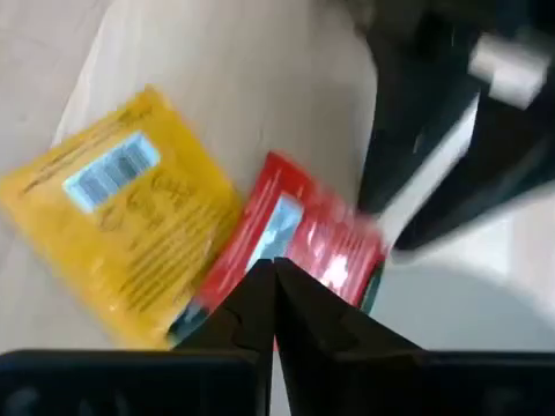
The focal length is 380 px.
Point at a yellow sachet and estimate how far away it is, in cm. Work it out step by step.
Position in the image: (123, 203)
Edges: (71, 137), (195, 289)
Apparent size = sqrt((195 - 71)^2 + (289 - 137)^2) = 196 px
Real size: about 6.3 cm
Distance from the camera = focal length * real size / apparent size = 380 * 6.3 / 196 = 12.2 cm
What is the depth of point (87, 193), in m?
0.114
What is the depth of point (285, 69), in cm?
15.7
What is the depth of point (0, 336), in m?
0.103
